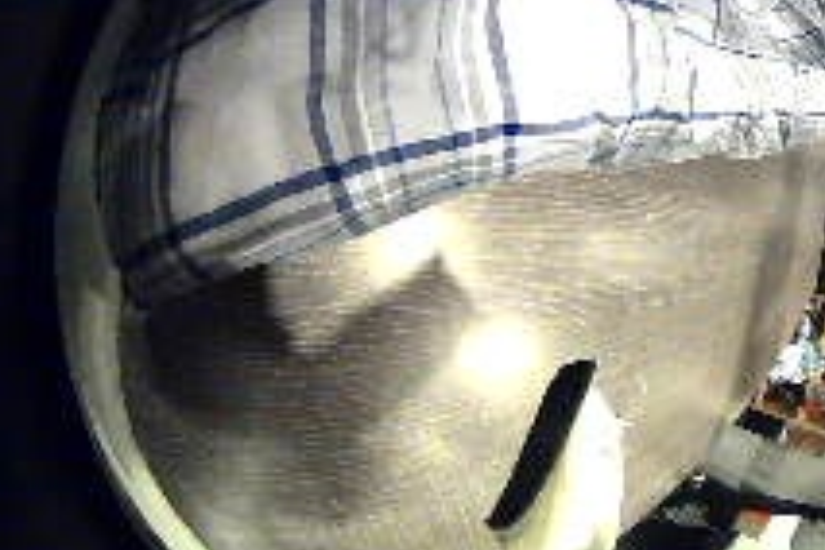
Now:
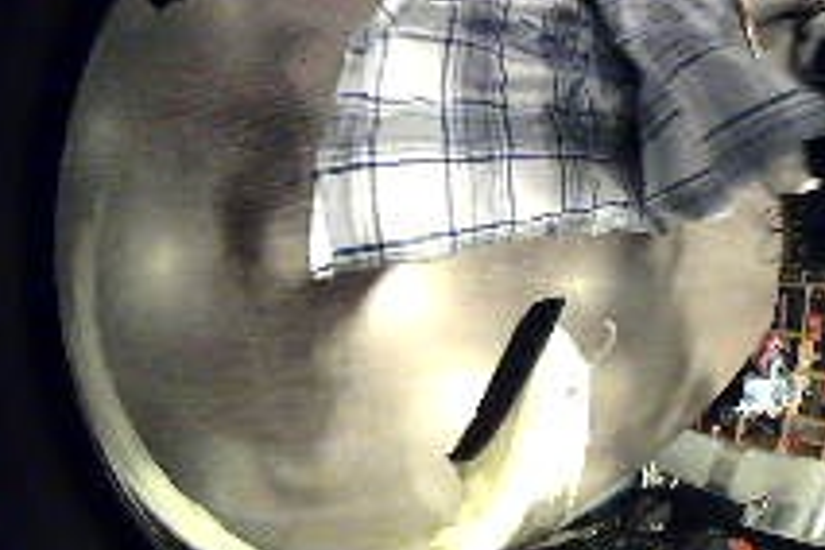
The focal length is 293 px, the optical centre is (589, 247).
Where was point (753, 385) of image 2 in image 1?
[784, 352]
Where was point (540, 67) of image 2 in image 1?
out of view
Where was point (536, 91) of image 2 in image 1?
out of view
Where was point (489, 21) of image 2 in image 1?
out of view
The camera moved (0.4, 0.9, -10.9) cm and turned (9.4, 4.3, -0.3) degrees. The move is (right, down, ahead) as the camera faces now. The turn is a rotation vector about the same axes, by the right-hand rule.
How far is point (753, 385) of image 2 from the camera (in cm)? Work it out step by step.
In image 1: (784, 352)
Lens distortion: too large to triangulate
Depth by eye ≈ 140.1 cm
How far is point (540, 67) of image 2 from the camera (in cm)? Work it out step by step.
In image 1: out of view, so can't triangulate
Depth by eye ≈ 14.8 cm
